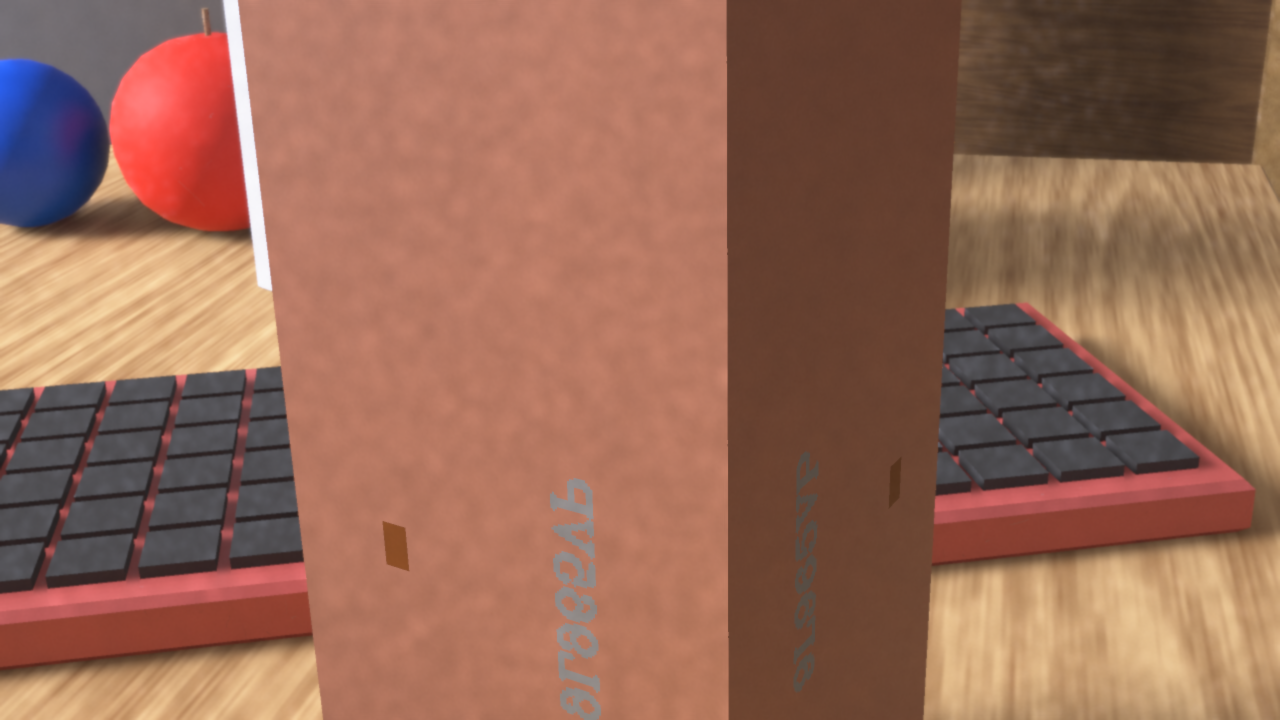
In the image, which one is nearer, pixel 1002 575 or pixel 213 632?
pixel 213 632

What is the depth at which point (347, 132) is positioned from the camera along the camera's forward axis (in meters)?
0.188

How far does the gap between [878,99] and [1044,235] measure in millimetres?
414

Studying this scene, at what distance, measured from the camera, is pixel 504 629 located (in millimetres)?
202

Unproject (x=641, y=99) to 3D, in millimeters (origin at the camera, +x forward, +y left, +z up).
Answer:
(164, 0, 28)

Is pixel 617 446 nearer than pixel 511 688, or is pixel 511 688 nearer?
pixel 617 446

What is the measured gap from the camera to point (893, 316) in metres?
0.210

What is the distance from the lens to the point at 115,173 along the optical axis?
706 millimetres

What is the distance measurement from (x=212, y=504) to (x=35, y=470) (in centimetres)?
5.4

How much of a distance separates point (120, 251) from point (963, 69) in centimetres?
249.0

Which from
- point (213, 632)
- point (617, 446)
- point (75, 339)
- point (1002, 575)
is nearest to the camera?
point (617, 446)

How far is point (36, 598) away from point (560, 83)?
0.211 meters

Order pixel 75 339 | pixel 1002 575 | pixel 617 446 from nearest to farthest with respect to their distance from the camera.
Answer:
pixel 617 446, pixel 1002 575, pixel 75 339

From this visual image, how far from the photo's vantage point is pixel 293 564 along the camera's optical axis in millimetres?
335

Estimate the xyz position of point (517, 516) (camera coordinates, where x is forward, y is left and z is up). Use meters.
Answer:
(0.194, 0.015, -0.020)

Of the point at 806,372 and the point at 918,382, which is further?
the point at 918,382

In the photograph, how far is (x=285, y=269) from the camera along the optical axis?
0.202m

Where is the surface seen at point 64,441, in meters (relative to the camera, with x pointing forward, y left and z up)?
(0.391, 0.146, -0.021)

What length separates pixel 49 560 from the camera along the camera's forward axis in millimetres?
339

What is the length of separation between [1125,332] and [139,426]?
299 mm

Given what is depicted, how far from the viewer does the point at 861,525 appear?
8.42 inches

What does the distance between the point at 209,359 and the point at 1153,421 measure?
11.16 inches

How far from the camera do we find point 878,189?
19.8 centimetres
